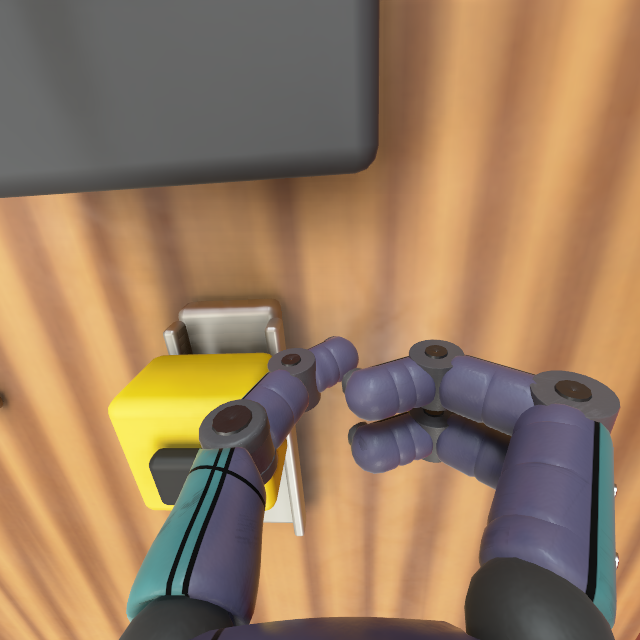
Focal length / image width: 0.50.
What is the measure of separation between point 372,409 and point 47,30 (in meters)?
0.091

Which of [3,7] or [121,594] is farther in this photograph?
[121,594]

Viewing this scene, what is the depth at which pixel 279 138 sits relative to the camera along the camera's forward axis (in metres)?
0.065

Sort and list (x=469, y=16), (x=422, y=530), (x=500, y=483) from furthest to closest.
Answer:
(x=422, y=530) → (x=469, y=16) → (x=500, y=483)

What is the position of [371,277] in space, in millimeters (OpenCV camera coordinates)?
(23, -19, 146)

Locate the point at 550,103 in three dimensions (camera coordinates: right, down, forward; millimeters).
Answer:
(81, -76, 117)

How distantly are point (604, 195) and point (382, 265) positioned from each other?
8.7 cm

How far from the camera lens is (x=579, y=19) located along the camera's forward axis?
10.7 centimetres

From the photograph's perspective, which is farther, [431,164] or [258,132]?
[431,164]

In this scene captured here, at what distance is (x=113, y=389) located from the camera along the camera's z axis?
181mm

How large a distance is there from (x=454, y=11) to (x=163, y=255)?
14.0 cm

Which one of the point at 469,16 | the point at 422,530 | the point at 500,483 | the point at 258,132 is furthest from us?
the point at 422,530

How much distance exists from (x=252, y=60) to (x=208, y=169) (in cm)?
2.1

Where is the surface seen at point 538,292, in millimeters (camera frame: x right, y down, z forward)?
(95, -12, 145)

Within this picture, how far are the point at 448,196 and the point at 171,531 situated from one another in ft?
0.444

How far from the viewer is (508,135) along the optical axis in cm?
12.1

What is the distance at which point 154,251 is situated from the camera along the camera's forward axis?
0.484 ft

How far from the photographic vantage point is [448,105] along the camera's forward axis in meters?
0.119

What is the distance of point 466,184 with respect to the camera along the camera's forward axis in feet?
0.423

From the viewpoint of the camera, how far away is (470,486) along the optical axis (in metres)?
0.195

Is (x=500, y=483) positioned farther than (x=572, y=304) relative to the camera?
No

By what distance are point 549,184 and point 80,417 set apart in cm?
25.7

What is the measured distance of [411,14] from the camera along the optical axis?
10.9cm
